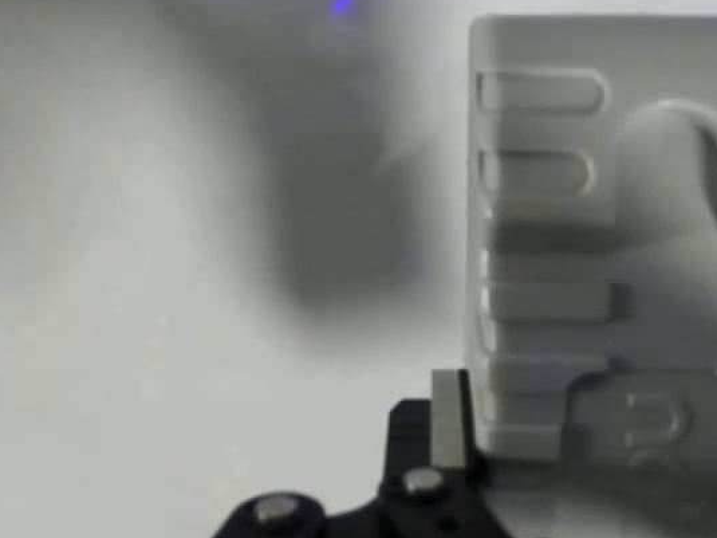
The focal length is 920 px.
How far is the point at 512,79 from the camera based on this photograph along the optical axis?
0.425 ft

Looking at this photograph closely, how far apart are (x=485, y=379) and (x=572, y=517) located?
0.026 m

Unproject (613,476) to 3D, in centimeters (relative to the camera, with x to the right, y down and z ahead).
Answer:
(3.9, 3.2, 13.5)

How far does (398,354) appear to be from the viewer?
308 millimetres

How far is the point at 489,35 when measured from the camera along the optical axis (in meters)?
0.132

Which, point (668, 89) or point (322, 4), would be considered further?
point (322, 4)

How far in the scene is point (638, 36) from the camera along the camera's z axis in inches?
5.14

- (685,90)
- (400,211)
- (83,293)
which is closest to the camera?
(685,90)

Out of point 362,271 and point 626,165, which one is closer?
point 626,165

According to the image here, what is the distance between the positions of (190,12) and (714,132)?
231 mm

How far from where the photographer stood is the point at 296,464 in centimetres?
29.4

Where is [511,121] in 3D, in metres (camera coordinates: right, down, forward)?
(0.022, -0.021, 0.129)

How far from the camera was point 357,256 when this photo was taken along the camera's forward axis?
31.4 cm

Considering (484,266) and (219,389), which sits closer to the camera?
(484,266)

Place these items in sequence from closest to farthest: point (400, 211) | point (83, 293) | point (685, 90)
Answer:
point (685, 90)
point (83, 293)
point (400, 211)

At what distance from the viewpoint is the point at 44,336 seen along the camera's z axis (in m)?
0.287

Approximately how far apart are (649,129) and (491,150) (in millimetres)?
23

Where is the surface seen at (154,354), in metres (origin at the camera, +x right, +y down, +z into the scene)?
(-0.063, 0.027, 0.293)

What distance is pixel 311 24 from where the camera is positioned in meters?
0.329

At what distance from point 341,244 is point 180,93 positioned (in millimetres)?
72

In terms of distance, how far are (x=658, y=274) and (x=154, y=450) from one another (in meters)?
0.197

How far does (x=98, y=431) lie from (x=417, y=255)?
0.386ft

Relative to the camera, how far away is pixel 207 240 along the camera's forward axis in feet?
0.999
